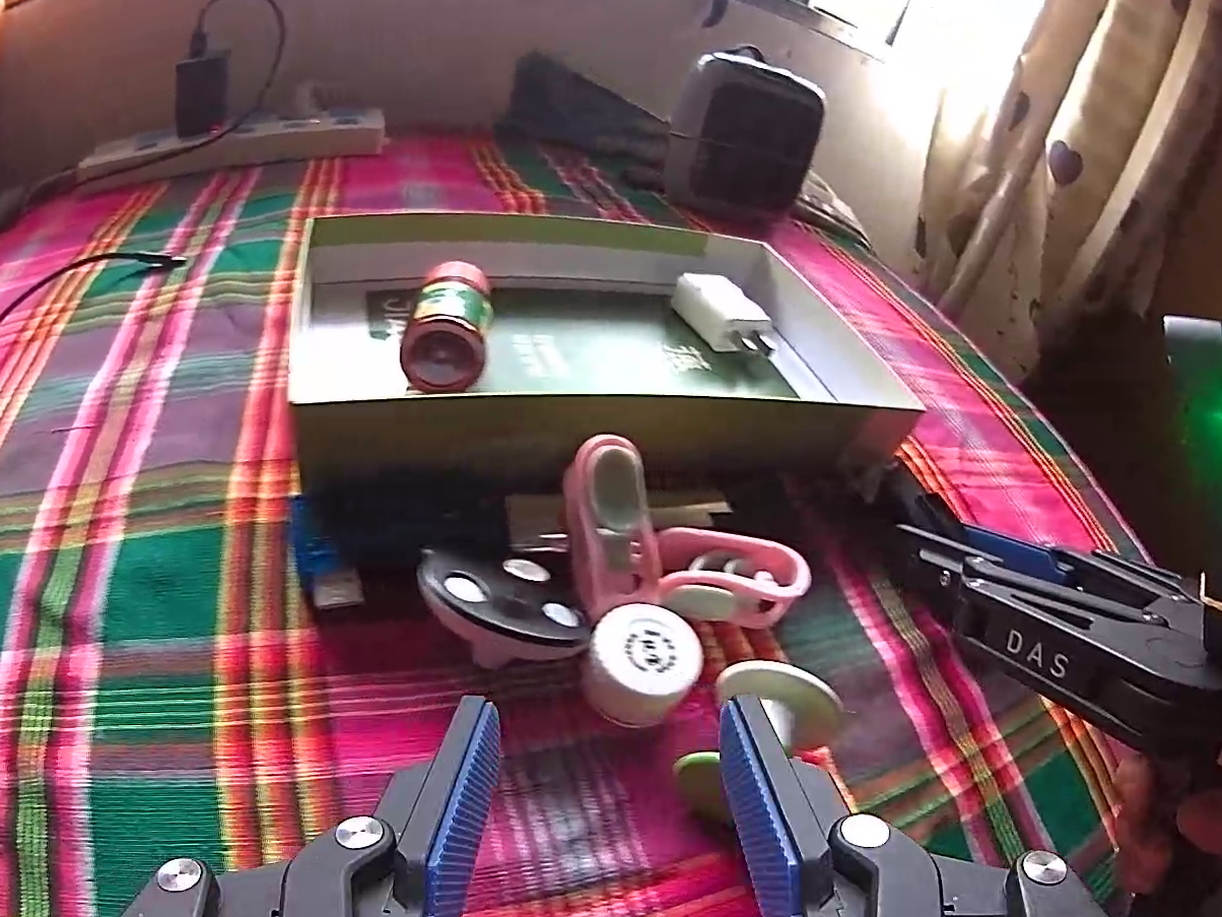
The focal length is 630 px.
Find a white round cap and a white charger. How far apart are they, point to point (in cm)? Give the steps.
White round cap: pixel (642, 665), depth ≈ 14.7 cm
White charger: pixel (709, 303), depth ≈ 27.5 cm
Offset across the image ≈ 14.9 cm
Depth offset = 27.5 - 14.7 = 12.8 cm
Straight-line distance = √(offset across the image² + depth offset²) = √(14.9² + 12.8²) = 19.6 cm
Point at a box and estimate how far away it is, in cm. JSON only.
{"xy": [586, 344], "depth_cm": 25.9}
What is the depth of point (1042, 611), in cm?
13.1
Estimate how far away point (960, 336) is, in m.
0.42
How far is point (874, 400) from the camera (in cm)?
26.4
